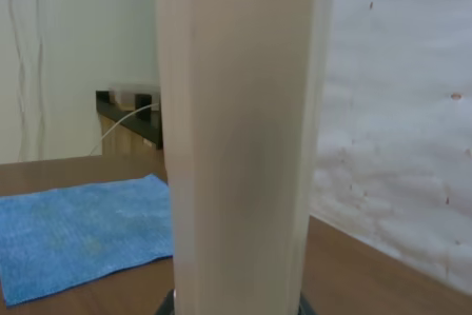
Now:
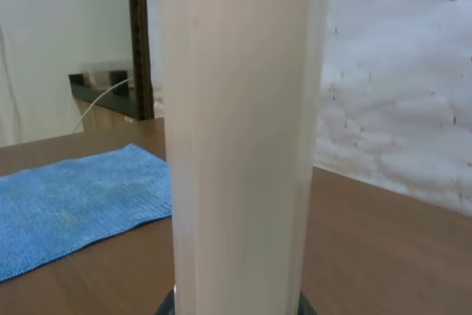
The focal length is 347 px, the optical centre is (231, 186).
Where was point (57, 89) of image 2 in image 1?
[83, 104]
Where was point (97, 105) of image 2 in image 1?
[120, 125]
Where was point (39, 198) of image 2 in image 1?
[67, 220]
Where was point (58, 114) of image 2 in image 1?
[81, 127]
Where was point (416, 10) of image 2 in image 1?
[423, 100]
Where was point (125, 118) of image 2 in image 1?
[145, 141]
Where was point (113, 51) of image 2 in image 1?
[140, 74]
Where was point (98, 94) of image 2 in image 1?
[122, 115]
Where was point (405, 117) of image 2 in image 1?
[404, 190]
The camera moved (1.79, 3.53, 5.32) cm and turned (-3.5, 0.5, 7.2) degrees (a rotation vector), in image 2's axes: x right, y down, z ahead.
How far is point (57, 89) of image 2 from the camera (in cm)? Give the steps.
Same point in image 1: (83, 104)
Lens distortion: small
Without the rotation = (83, 104) rotated by (3.5, -0.5, -7.2) degrees = (67, 101)
Shift in y = 101 - 89 = 12 px
Pixels from centre = 101 - 186 = -85 px
Depth = (focal length * move down - pixels from centre * move ahead) / shift = (347 * 3.53 - (-85) * 5.32) / 12 = (1224.91 - (-452.2)) / 12 = 1677.11 / 12 = 139.8 cm
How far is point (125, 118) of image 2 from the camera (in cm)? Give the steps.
Same point in image 1: (145, 141)
Lens distortion: small
Without the rotation = (145, 141) rotated by (3.5, -0.5, -7.2) degrees = (135, 131)
Shift in y = 131 - 118 = 13 px
Pixels from centre = 131 - 186 = -55 px
Depth = (focal length * move down - pixels from centre * move ahead) / shift = (347 * 3.53 - (-55) * 5.32) / 13 = (1224.91 - (-292.6)) / 13 = 1517.51 / 13 = 116.7 cm
